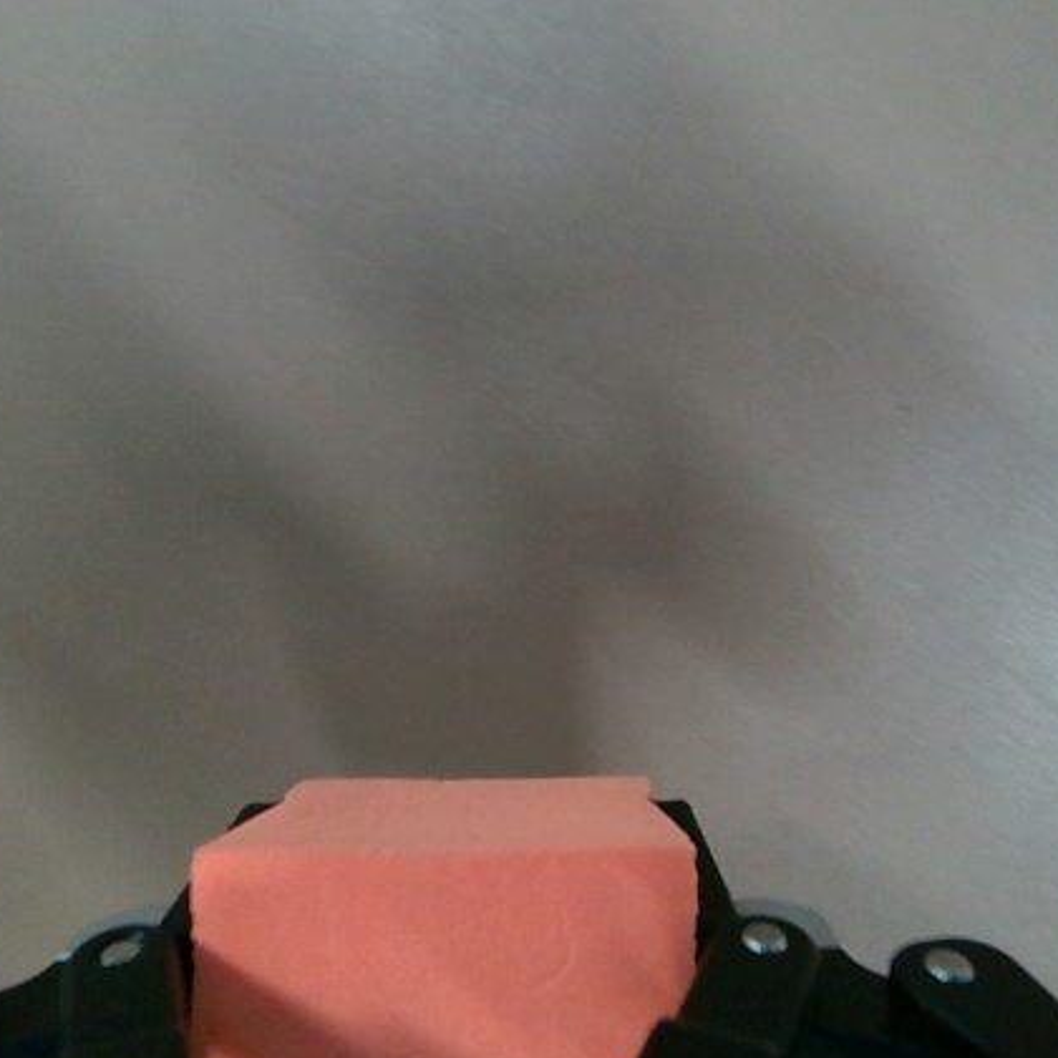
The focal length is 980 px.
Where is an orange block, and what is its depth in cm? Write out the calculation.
Position in the image: (401, 933)
Edge pixels: (195, 932), (691, 932)
Span in pixels = 691 - 195 = 496 px
Actual span ≈ 6.0 cm
Depth = focal length · actual span / span in pixels = 980 · 6.0 / 496 = 11.9 cm
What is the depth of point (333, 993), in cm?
11.5
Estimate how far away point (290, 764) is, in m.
0.26
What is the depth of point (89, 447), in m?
0.27
